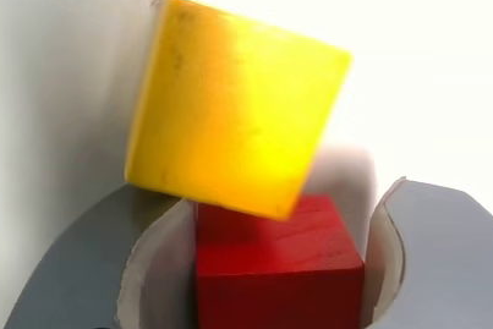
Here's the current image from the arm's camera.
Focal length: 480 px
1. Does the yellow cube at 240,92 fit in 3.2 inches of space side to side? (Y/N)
Y
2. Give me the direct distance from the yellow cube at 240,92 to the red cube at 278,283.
1.7 inches
